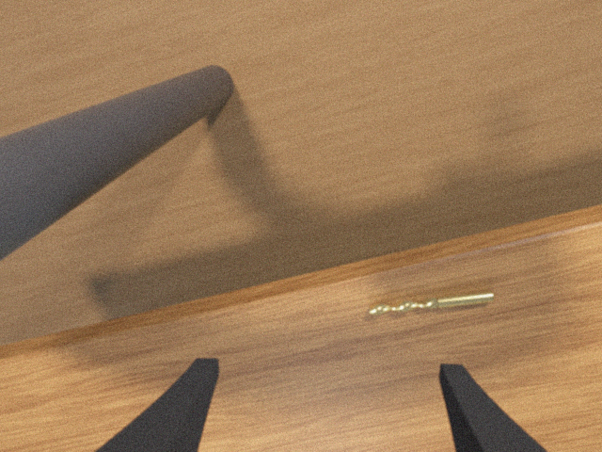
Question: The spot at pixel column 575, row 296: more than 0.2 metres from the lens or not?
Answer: Yes.

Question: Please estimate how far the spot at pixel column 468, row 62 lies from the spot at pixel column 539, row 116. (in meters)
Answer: 0.219 metres.

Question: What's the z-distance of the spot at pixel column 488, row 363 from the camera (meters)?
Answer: 0.396 metres.

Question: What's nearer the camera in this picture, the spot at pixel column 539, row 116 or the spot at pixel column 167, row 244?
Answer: The spot at pixel column 539, row 116.

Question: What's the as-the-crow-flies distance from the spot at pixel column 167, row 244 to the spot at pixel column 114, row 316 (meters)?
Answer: 0.312 metres.

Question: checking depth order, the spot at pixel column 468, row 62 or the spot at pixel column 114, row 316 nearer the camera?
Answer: The spot at pixel column 468, row 62.

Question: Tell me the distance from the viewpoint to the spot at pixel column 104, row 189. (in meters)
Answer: 1.248 metres.

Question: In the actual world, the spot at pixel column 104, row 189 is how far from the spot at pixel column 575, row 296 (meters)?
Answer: 1.160 metres.

